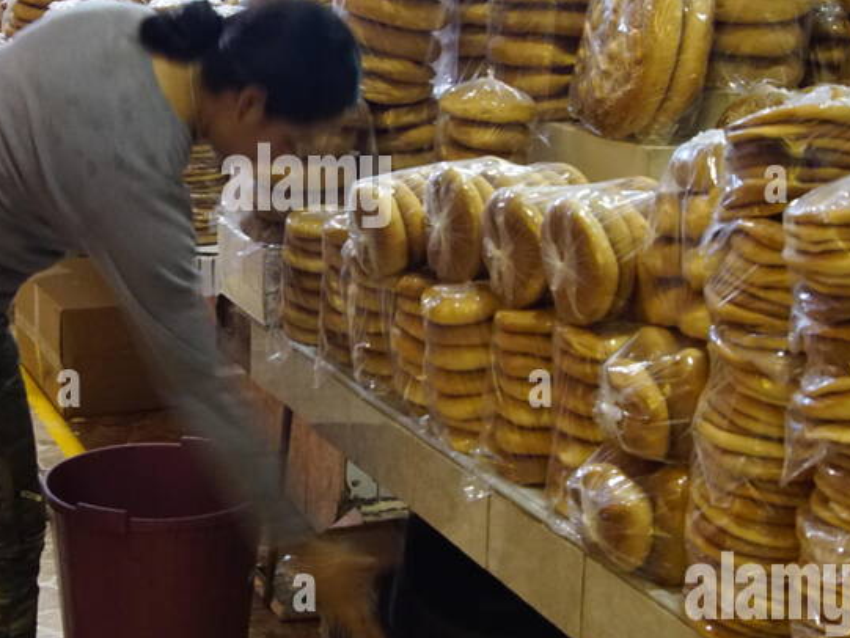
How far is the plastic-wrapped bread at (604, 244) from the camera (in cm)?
208.4
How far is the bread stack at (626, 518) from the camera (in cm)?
189.6
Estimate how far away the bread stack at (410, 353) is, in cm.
256.2
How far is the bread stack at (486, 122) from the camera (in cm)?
289.1
